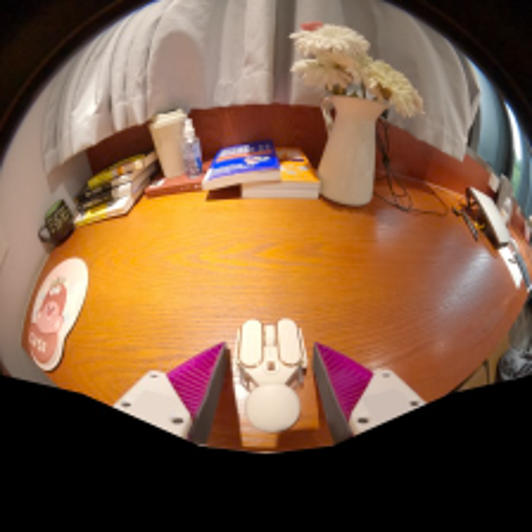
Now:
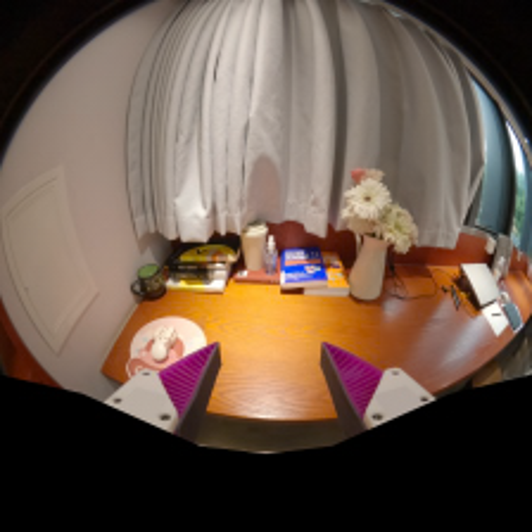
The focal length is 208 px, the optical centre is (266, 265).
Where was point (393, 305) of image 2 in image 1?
[392, 216]
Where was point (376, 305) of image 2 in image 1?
[366, 213]
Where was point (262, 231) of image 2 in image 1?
[176, 117]
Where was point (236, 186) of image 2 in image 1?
[136, 68]
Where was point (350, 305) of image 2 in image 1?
[322, 211]
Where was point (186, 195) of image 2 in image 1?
[83, 103]
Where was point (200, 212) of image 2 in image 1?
[91, 111]
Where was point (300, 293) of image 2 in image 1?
[237, 196]
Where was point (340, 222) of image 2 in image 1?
[294, 88]
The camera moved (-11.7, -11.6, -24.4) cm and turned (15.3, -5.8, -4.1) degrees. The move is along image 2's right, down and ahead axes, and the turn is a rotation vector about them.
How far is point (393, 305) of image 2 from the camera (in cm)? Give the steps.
Same point in image 1: (392, 216)
Lens distortion: too large to triangulate
Estimated depth ≈ 58.9 cm
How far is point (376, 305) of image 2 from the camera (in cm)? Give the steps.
Same point in image 1: (366, 213)
Lens distortion: too large to triangulate
Estimated depth ≈ 59.6 cm
